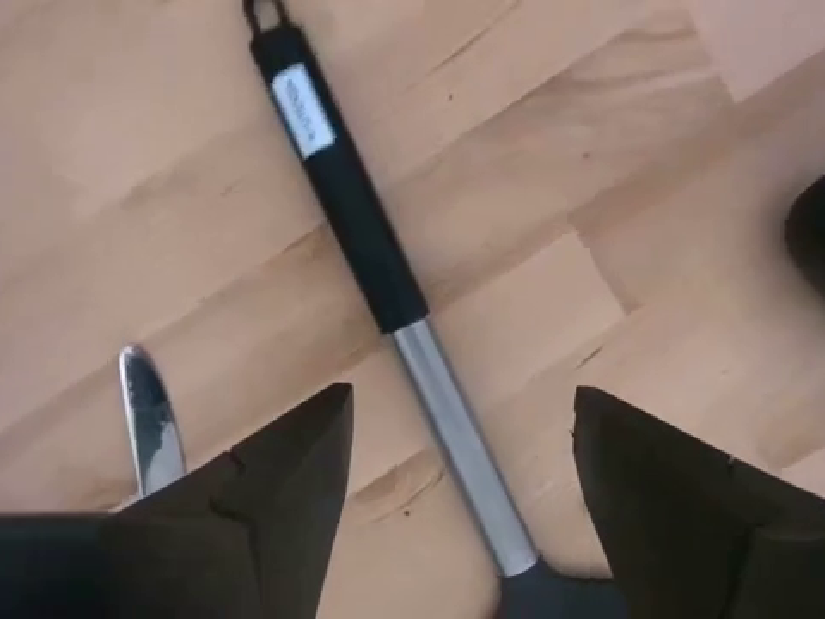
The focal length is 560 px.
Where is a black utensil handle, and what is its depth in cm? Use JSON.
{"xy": [284, 59], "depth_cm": 18.1}
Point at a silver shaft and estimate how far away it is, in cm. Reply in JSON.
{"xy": [442, 396], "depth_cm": 19.8}
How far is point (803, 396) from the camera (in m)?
0.227
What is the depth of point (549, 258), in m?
0.211
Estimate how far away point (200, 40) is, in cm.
19.2
